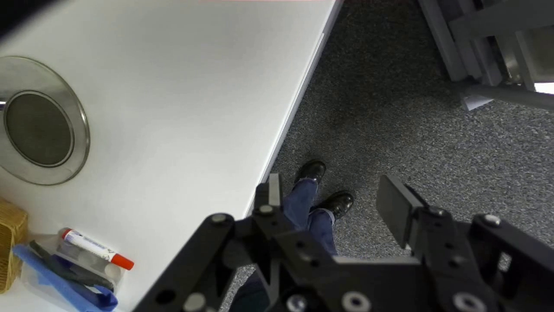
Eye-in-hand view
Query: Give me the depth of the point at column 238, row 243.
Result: 11.2 cm
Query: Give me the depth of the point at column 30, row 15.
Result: 47.2 cm
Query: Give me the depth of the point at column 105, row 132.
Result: 51.0 cm
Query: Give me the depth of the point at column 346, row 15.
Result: 127.1 cm
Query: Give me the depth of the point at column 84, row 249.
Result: 57.2 cm
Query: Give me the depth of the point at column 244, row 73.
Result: 44.6 cm
